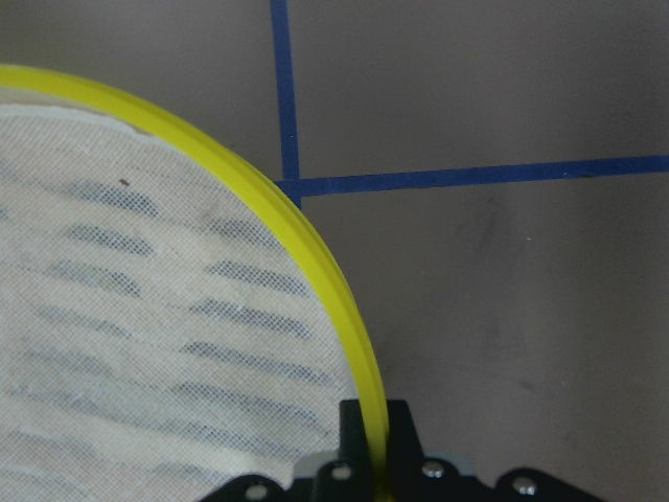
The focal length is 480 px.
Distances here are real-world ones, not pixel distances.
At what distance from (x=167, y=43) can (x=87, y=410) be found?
0.716 feet

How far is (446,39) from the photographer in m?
0.28

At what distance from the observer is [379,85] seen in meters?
0.29

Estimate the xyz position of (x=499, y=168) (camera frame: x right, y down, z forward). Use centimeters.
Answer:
(9.3, -4.6, 28.4)

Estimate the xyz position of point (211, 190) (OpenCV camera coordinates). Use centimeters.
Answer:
(-4.1, -1.8, 15.4)

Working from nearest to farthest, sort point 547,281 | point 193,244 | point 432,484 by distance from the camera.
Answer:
point 432,484, point 193,244, point 547,281

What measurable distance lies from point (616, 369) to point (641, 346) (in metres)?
0.02

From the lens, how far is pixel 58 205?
157 mm

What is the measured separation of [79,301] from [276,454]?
0.08 m

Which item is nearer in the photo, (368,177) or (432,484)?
(432,484)

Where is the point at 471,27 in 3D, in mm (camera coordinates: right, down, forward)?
(78, -130, 285)

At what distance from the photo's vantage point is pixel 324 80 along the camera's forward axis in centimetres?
28.7

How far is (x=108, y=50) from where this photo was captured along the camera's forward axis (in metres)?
0.29

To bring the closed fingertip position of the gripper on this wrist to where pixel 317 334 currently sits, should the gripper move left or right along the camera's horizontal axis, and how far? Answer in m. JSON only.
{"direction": "left", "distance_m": 0.018}

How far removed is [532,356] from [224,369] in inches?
7.63

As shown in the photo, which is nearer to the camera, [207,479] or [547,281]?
[207,479]

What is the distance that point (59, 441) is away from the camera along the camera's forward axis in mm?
166

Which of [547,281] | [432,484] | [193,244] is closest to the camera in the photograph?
[432,484]

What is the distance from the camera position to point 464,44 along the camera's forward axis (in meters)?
0.28

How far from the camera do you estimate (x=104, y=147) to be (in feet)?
0.50

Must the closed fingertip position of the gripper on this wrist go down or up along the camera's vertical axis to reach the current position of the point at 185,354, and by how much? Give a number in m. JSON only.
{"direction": "up", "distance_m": 0.025}

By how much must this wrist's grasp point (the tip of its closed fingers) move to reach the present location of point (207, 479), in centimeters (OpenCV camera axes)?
(-5.6, 1.9, 0.4)

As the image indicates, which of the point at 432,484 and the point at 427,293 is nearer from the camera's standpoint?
the point at 432,484

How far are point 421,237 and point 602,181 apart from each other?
0.363ft

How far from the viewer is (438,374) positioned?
283 mm

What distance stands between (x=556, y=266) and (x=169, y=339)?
0.22m

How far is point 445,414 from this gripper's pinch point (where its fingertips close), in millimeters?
138
